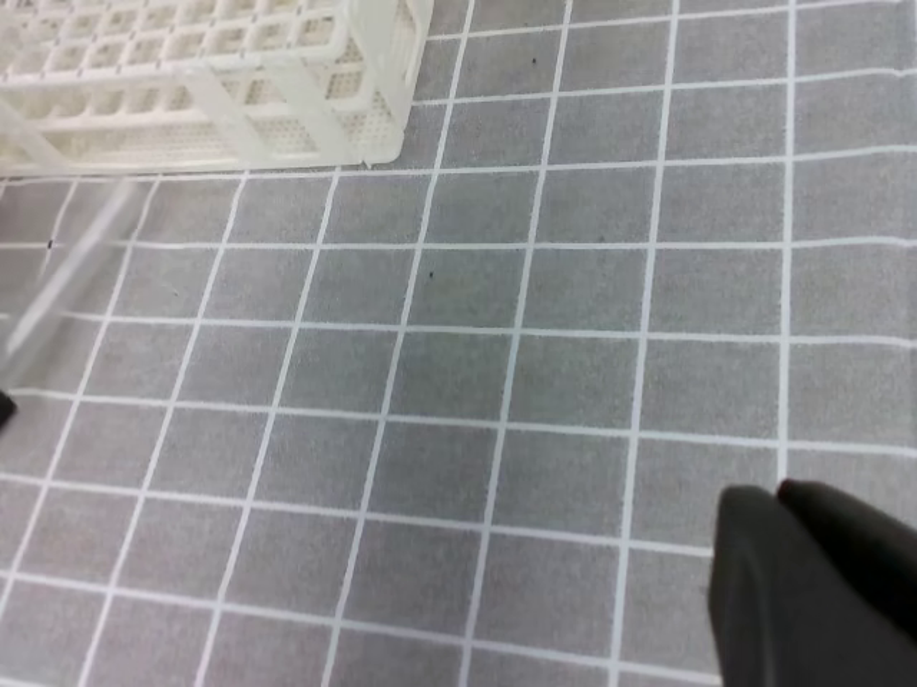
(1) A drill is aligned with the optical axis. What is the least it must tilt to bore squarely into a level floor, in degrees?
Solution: 30
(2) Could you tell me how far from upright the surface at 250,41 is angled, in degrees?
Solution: 84
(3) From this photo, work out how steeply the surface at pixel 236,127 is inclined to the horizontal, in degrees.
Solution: 90
